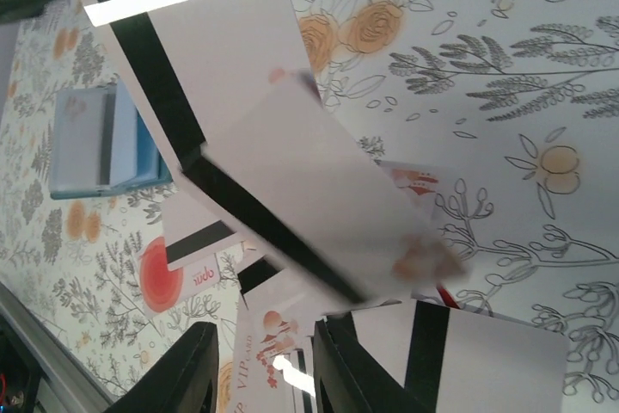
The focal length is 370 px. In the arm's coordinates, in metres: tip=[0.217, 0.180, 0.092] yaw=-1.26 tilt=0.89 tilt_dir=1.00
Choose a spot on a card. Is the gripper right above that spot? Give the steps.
Card: pixel (199, 236)
Spot straight below the gripper: (392, 318)
Offset right in the picture ~ -0.129 m
Offset up in the picture ~ 0.047 m
Picture right, in the arm's axes = (cos(yaw), sin(yaw)) = (cos(-1.26), sin(-1.26)) = (0.306, -0.952)
Picture up, in the arm's axes = (-sin(yaw), cos(yaw)) = (0.952, 0.306)
Move = offset right * picture right + offset up * picture up = -0.129 * (0.306, -0.952) + 0.047 * (0.952, 0.306) = (0.005, 0.137) m
New position = tip + move = (0.217, 0.180) + (0.005, 0.137) = (0.222, 0.317) m
Distance to move = sqrt(0.005**2 + 0.137**2) = 0.137 m
Lined up (within 0.02 m)? 0.137 >= 0.02, so no
